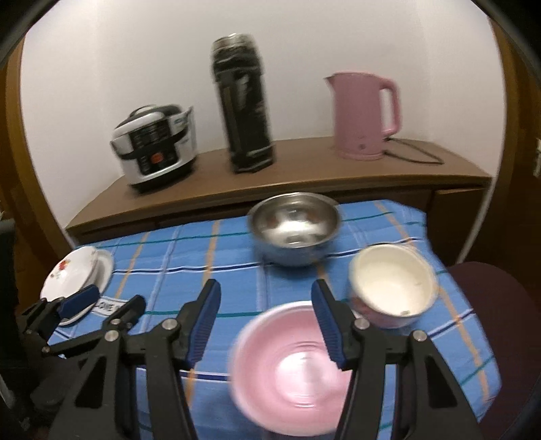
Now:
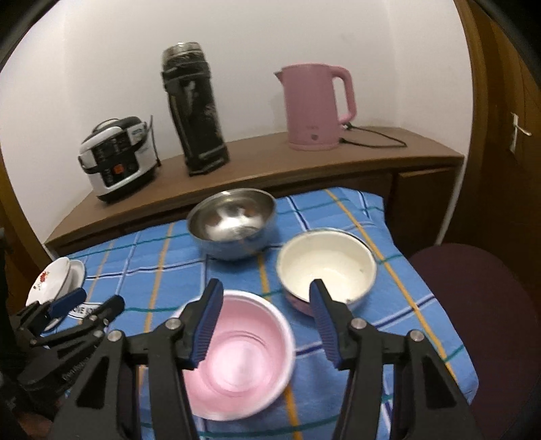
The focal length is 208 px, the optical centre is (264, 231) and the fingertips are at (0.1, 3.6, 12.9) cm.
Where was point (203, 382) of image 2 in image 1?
[271, 394]
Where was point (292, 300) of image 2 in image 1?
[366, 311]
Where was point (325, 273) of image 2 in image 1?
[385, 285]
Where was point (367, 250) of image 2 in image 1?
[423, 266]
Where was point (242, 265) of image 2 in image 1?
[302, 272]
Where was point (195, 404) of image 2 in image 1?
[262, 416]
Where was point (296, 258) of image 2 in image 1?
[363, 269]
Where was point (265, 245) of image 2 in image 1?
[325, 254]
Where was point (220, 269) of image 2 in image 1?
[281, 276]
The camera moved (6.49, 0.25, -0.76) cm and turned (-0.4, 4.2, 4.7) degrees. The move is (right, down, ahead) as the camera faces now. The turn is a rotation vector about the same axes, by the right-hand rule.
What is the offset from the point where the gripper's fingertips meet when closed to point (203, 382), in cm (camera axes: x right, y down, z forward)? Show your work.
In image 1: (271, 394)
Lens distortion: too large to triangulate
Depth by eye ≈ 15.1 cm
Right of the camera ≈ -5.7 cm
Down from the camera ≈ 14.1 cm
Offset = (right, down, depth) − fingertips = (-5.7, 14.1, 15.1) − (0.1, 3.6, 12.9) = (-5.8, 10.5, 2.2) cm
Would the fingertips close on that exact spot? no
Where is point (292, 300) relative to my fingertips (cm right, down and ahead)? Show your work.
In image 1: (366, 311)
Lens distortion: too large to triangulate
Depth by eye ≈ 18.5 cm
Right of the camera ≈ 2.6 cm
Down from the camera ≈ 6.4 cm
Offset = (right, down, depth) − fingertips = (2.6, 6.4, 18.5) − (0.1, 3.6, 12.9) = (2.5, 2.8, 5.6) cm
Would the fingertips close on that exact spot? no
